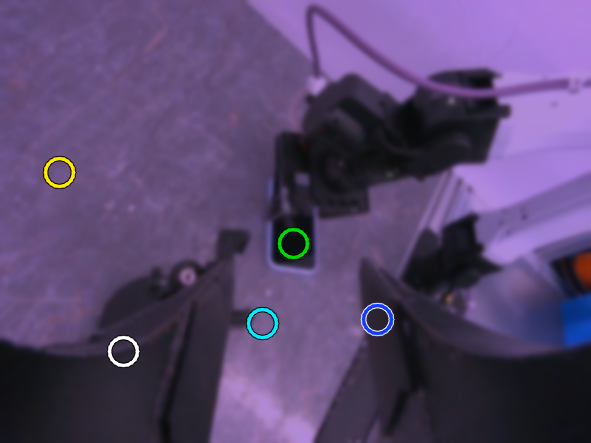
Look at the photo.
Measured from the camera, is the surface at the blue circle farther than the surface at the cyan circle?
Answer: no
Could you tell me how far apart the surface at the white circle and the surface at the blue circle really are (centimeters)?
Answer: It's about 7.7 cm.
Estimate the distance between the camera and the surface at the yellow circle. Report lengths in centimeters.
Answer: It's 42.5 cm away.
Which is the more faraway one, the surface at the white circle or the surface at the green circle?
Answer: The surface at the green circle is the farther one.
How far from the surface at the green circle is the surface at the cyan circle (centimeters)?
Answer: They're about 12.1 cm apart.
